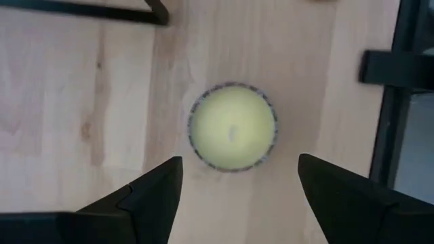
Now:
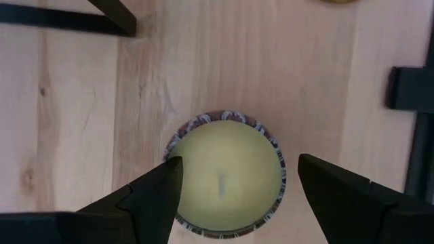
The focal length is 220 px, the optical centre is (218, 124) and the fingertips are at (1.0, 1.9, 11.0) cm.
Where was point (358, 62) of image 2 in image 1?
[337, 45]
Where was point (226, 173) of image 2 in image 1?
[235, 125]
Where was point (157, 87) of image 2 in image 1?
[182, 64]
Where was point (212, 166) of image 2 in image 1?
[225, 119]
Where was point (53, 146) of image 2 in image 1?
[105, 106]
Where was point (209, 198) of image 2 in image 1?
[222, 144]
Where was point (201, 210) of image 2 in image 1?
[216, 152]
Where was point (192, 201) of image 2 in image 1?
[210, 145]
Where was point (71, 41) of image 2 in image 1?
[120, 29]
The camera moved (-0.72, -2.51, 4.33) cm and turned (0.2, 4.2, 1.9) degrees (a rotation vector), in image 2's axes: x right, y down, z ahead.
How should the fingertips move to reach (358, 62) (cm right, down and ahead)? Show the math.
Match in image 1: (337, 45)
Lens distortion: small
With the camera's turn undone = (337, 45) rotated by (-0.2, -4.2, -1.9) degrees = (314, 45)
Shift in x = 314 - 358 = -44 px
Pixels from centre = 314 - 218 = 96 px
Depth = (focal length * move right - pixels from centre * move ahead) / shift = (220 * (-0.72) - 96 * 4.33) / (-44) = (-158.4 - 415.68) / (-44) = -574.08 / (-44) = 13.0 cm
Right of the camera = (x - centre x) * depth / focal length = (358 - 218) * 13.0 / 220 = 8.3 cm
Down from the camera = (y - centre y) * depth / focal length = (62 - 124) * 13.0 / 220 = -3.7 cm
From the fingertips = (right, down, depth) - fingertips = (8.3, -3.7, 13.0) - (1.0, 1.9, 11.0) = (7.3, -5.6, 2.0) cm
Is that point where the fingertips would close? no
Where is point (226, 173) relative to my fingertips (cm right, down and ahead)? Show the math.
Match in image 1: (235, 125)
Lens distortion: small
With the camera's turn undone = (235, 125) rotated by (-0.2, -4.2, -1.9) degrees = (219, 125)
Shift in y = 125 - 173 = -48 px
Pixels from centre = 125 - 124 = 1 px
Depth = (focal length * move down - pixels from centre * move ahead) / shift = (220 * (-2.51) - 1 * 4.33) / (-48) = (-552.2 - 4.33) / (-48) = -556.53 / (-48) = 11.6 cm
Right of the camera = (x - centre x) * depth / focal length = (226 - 218) * 11.6 / 220 = 0.4 cm
Down from the camera = (y - centre y) * depth / focal length = (173 - 124) * 11.6 / 220 = 2.6 cm
From the fingertips = (right, down, depth) - fingertips = (0.4, 2.6, 11.6) - (1.0, 1.9, 11.0) = (-0.6, 0.7, 0.6) cm
Is that point where the fingertips would close? yes
